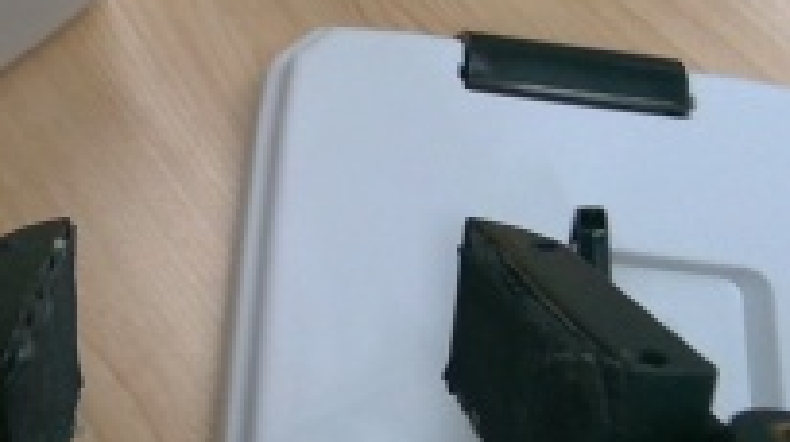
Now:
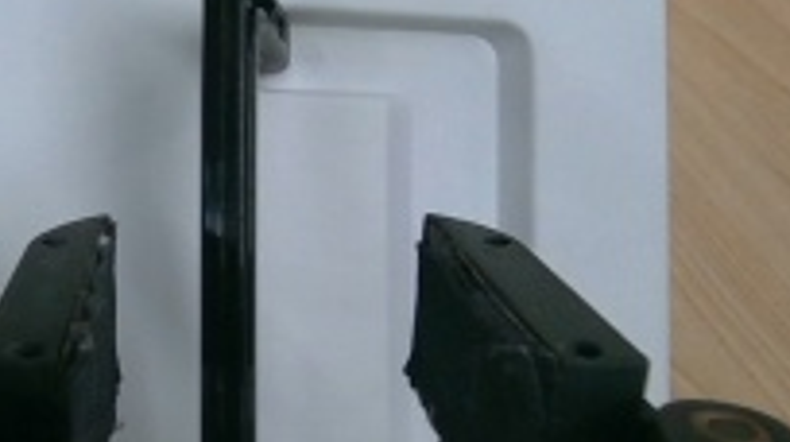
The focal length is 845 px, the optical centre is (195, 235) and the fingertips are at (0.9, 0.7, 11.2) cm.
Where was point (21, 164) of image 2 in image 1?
[407, 344]
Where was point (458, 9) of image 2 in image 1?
[711, 257]
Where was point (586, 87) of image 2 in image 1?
out of view
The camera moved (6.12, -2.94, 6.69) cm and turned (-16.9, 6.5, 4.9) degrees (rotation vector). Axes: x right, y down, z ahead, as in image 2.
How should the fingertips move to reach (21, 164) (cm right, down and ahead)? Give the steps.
Match in image 1: (407, 344)
Lens distortion: small
Without the rotation = (407, 344) rotated by (16.9, -6.5, -4.9) degrees = (306, 79)
Shift in x = 306 − 21 = 285 px
Pixels from centre = 306 − 195 = 111 px
Depth = (focal length × move right − pixels from centre × move ahead) / shift = (845 × 6.12 − 111 × 6.69) / 285 = (5171.4 − 742.59) / 285 = 4428.81 / 285 = 15.5 cm
Right of the camera = (x − centre x) × depth / focal length = (21 − 195) × 15.5 / 845 = -3.2 cm
Down from the camera = (y − centre y) × depth / focal length = (164 − 235) × 15.5 / 845 = -1.3 cm
Offset = (right, down, depth) − fingertips = (-3.2, -1.3, 15.5) − (0.9, 0.7, 11.2) = (-4.1, -2.0, 4.3) cm
Between the fingers? no
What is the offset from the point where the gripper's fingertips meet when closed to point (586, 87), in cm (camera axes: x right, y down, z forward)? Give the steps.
Match in image 1: out of view, so can't triangulate
Estimated depth ≈ 17.7 cm
Right of the camera = (x − centre x) × depth / focal length = (586 − 195) × 17.7 / 845 = 8.2 cm
Down from the camera = (y − centre y) × depth / focal length = (87 − 235) × 17.7 / 845 = -3.1 cm
Offset = (right, down, depth) − fingertips = (8.2, -3.1, 17.7) − (0.9, 0.7, 11.2) = (7.3, -3.8, 6.5) cm
Between the fingers? no
